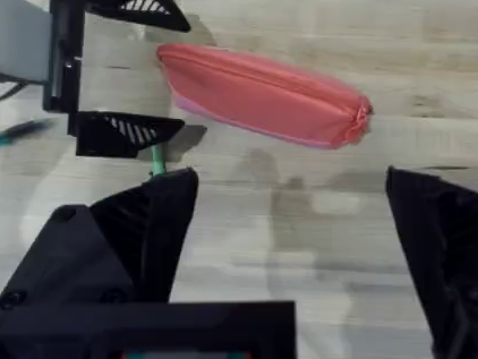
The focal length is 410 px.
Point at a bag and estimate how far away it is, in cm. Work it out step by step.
Position in the image: (237, 87)
Endpoints: (164, 67), (366, 125)
Size in the image = sqrt((366 - 164)^2 + (125 - 67)^2) = 210 px
True size: about 21.3 cm
Distance = focal length * true size / size in the image = 410 * 21.3 / 210 = 41.6 cm
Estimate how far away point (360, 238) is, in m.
0.469
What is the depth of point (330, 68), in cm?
49.4
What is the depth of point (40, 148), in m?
0.492
